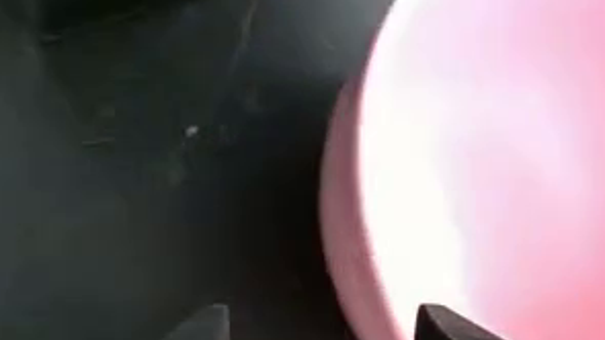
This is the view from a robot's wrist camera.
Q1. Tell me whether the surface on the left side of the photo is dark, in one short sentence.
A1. Yes, the surface on the left is dark.

Q2. What depth would a depth sensor at the camera report for the point at 208,54? Report lengths in m.
A2. 0.214 m.

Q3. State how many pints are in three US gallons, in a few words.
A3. 24 US pints

Q4. In terms of distance from the camera, does the pink bowl at 585,173 exceed the point at 85,320?
A4. Yes.

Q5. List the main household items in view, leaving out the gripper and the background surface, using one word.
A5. Bowl

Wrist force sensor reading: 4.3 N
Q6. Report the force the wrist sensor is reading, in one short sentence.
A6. The wrist sensor reads 4.3 N.

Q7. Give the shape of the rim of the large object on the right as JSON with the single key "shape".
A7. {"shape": "round"}

Q8. How far into the scene is the point at 140,91, counting from the camera? Report lengths in m.
A8. 0.202 m.

